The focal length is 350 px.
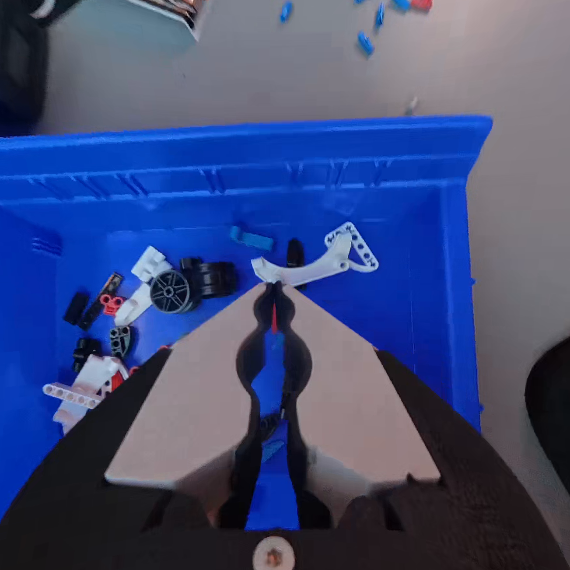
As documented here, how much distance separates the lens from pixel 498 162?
0.907ft

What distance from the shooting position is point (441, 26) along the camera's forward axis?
0.958 ft

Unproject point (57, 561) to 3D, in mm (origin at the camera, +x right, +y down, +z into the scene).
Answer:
(-34, 42, 48)

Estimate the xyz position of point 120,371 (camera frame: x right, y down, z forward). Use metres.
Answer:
(-0.118, 0.064, 0.243)

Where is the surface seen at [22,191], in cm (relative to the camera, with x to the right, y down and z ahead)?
(-15.3, -5.2, 20.6)

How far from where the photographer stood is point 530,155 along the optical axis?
0.908 ft

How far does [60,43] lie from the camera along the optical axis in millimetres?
290

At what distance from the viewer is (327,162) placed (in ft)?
0.632

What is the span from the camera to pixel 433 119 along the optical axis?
16.9 centimetres

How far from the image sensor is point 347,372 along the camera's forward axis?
87 millimetres

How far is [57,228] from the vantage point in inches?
10.05

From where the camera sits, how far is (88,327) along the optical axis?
0.823 ft

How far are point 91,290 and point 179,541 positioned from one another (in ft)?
0.817
